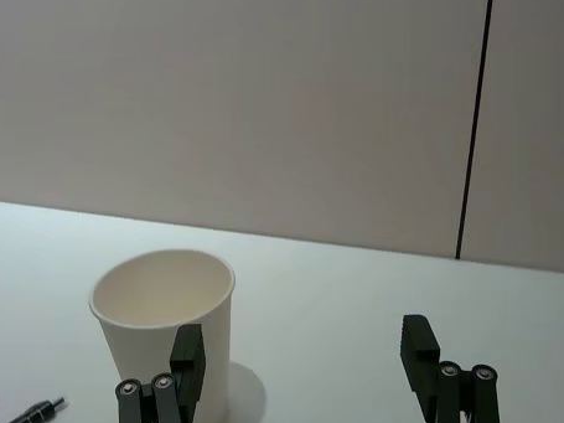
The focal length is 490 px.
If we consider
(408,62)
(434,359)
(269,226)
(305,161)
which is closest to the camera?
(434,359)

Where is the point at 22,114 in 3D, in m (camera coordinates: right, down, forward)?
(-0.331, -0.124, 0.620)

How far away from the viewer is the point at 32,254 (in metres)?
0.565

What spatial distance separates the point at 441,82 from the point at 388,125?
0.066 meters

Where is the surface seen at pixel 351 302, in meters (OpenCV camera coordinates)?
(0.067, 0.087, 0.476)

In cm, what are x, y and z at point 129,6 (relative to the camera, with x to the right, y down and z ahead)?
(-16.3, -21.9, 51.3)

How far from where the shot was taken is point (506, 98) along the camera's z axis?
1.456ft

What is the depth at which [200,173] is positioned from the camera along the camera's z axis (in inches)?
22.96

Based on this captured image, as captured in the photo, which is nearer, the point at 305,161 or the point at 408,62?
the point at 408,62

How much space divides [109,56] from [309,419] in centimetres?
43.4

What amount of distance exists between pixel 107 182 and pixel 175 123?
0.457 feet

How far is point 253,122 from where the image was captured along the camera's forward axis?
532 millimetres

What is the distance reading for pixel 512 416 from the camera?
0.354 m

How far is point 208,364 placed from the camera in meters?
0.305

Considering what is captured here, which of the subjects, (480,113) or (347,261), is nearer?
(480,113)

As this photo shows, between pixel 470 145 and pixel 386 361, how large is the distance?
226mm

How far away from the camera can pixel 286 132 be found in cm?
52.6

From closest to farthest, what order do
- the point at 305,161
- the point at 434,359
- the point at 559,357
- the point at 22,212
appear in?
the point at 434,359 < the point at 559,357 < the point at 305,161 < the point at 22,212

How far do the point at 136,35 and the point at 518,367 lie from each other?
49.0 cm

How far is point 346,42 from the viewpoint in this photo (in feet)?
1.524

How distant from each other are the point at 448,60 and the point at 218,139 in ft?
0.847

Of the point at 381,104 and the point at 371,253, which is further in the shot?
the point at 371,253

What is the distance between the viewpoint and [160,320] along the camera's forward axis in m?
0.351
